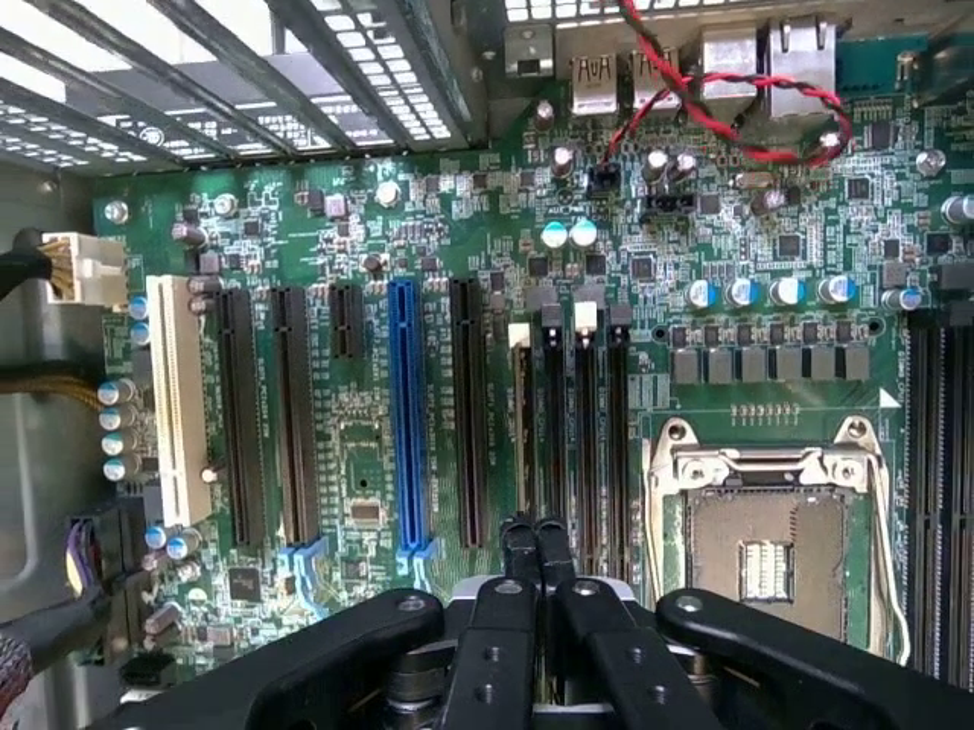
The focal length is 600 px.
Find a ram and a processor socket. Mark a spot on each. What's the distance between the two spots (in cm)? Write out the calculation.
Ram: pixel (521, 443), depth ≈ 19.2 cm
Processor socket: pixel (760, 548), depth ≈ 19.5 cm
Gap across the image ≈ 8.6 cm
Depth gap = 19.5 − 19.2 = 0.3 cm
Distance = √(gap across the image² + depth gap²) = √(8.6² + 0.3²) = 8.6 cm
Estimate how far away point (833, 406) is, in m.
0.190
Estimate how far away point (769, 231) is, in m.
0.189
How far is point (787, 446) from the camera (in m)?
0.192
